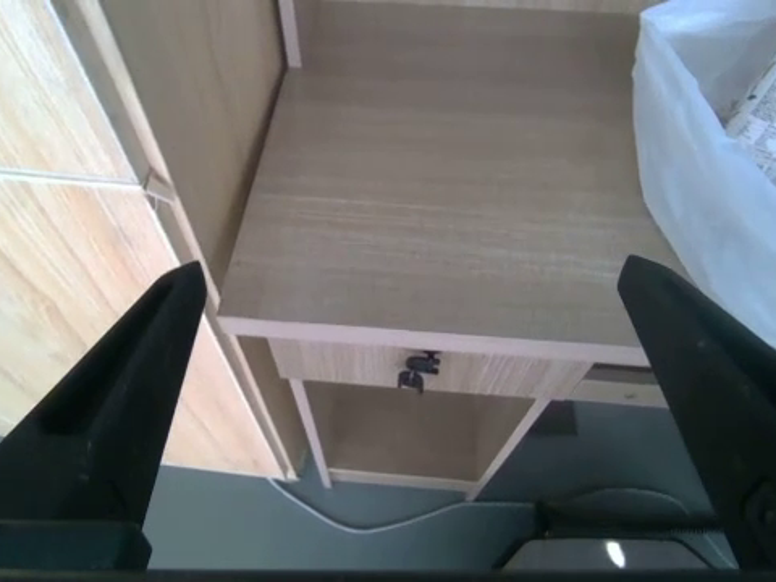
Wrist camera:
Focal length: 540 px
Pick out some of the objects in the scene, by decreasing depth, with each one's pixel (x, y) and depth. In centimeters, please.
1. wooden drawer: [332, 362]; 50.7 cm
2. light wood cabinet: [445, 212]; 48.0 cm

